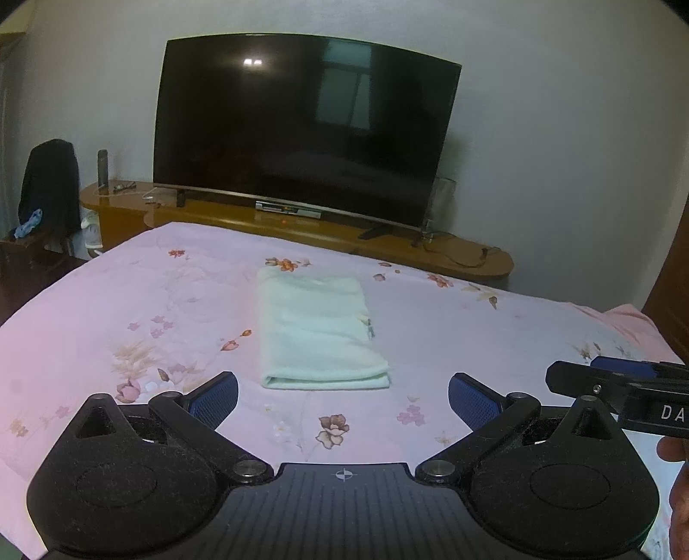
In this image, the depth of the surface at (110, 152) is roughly 1.36m.
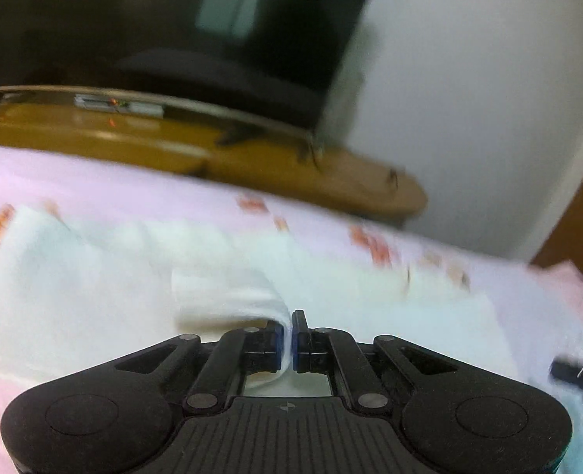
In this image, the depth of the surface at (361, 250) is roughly 0.31m.
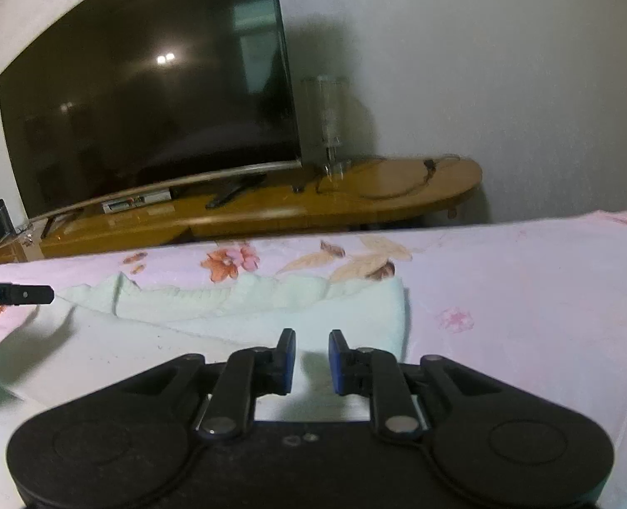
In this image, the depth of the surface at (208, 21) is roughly 0.56m.
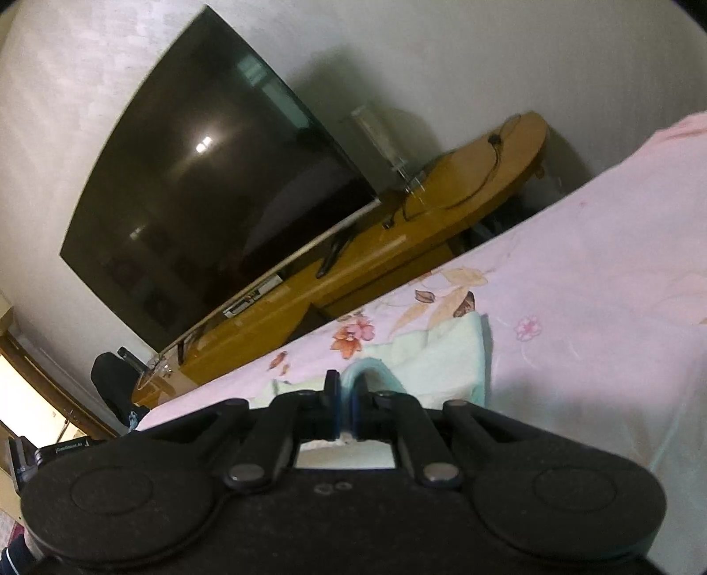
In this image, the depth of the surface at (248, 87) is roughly 0.64m.
